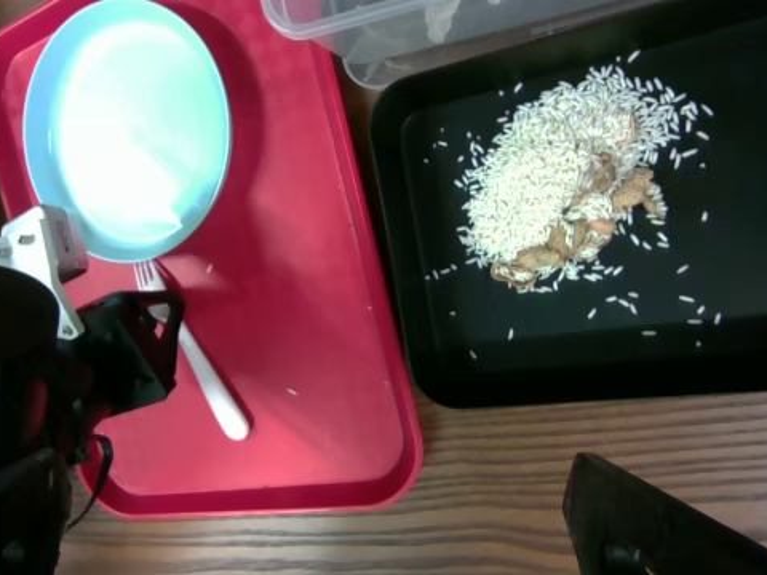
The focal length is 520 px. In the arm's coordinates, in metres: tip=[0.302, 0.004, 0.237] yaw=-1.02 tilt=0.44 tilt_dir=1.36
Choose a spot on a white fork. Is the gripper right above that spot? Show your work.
White fork: pixel (227, 412)
Where the gripper would land: (446, 295)
Error right in the picture ≈ -0.153 m
Error up in the picture ≈ -0.094 m
Picture right, in the arm's axes = (cos(yaw), sin(yaw)) = (cos(-1.02), sin(-1.02)) = (0.523, -0.852)
Picture up, in the arm's axes = (-sin(yaw), cos(yaw)) = (0.852, 0.523)
Move = error right × picture right + error up × picture up = -0.153 × (0.523, -0.852) + (-0.094) × (0.852, 0.523) = (-0.160, 0.081) m
New position = tip + move = (0.302, 0.004) + (-0.160, 0.081) = (0.142, 0.085) m
Length of the move = √((-0.160)² + 0.081²) = 0.179 m
Lined up (within 0.02 m)? 0.179 ≥ 0.02, so no
